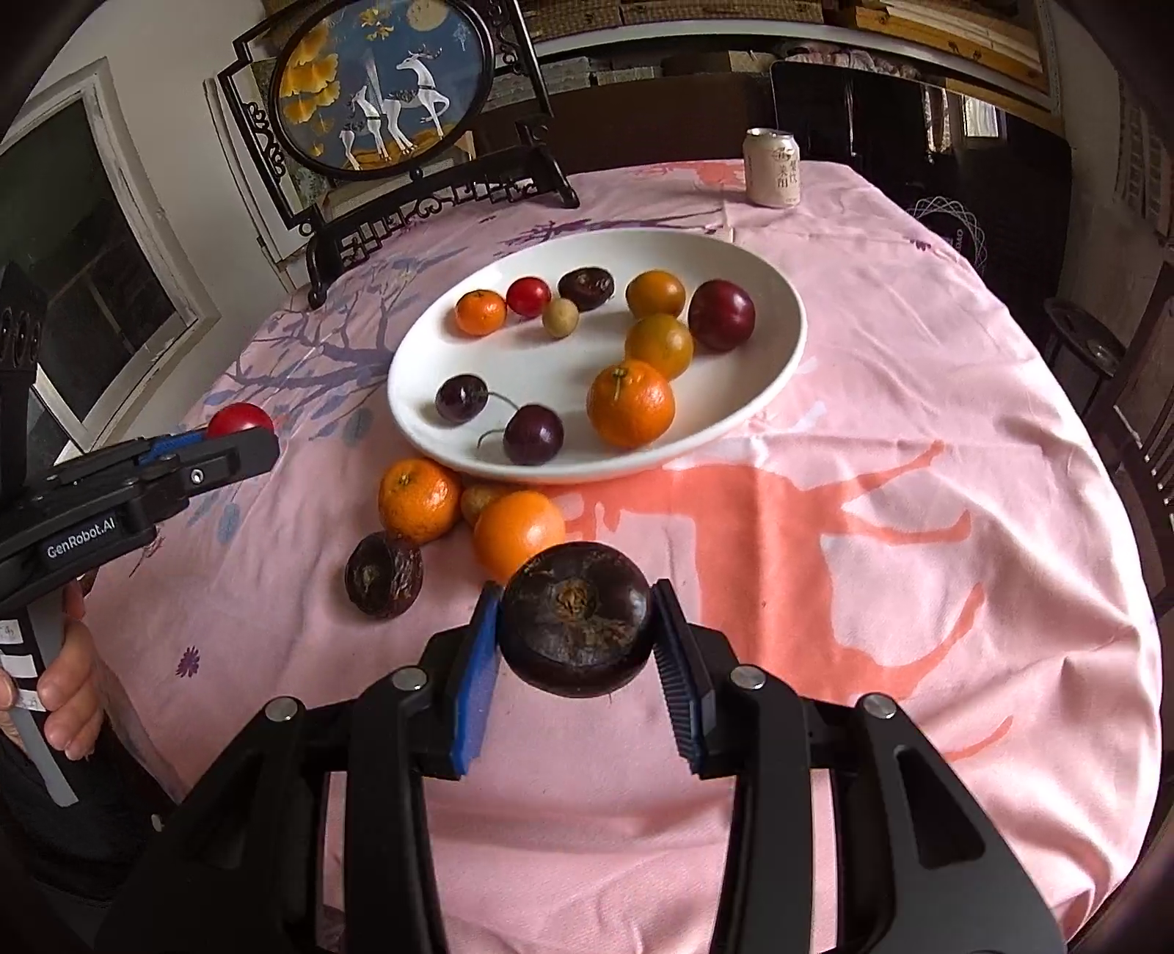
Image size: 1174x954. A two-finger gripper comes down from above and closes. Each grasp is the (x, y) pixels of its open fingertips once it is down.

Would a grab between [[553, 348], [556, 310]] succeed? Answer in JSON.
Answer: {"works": true}

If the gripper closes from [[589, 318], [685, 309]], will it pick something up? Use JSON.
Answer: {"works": false, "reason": "misses"}

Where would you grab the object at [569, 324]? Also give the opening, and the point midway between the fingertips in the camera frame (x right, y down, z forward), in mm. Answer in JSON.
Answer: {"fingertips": [[519, 329], [609, 320]], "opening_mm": 64, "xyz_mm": [-12, -103, 290]}

